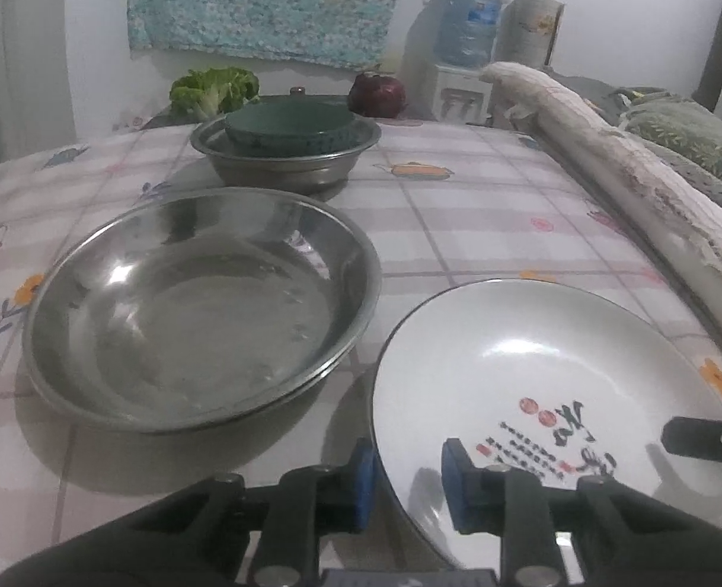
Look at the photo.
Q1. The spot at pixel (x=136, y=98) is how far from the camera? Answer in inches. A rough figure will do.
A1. 72

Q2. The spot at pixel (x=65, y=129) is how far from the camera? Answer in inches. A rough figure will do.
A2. 54

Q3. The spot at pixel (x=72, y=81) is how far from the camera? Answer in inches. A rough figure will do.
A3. 51

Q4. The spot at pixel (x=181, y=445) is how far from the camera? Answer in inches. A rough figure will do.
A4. 7

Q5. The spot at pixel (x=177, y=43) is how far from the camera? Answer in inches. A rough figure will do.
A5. 67

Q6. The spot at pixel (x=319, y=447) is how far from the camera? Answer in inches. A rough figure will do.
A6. 7

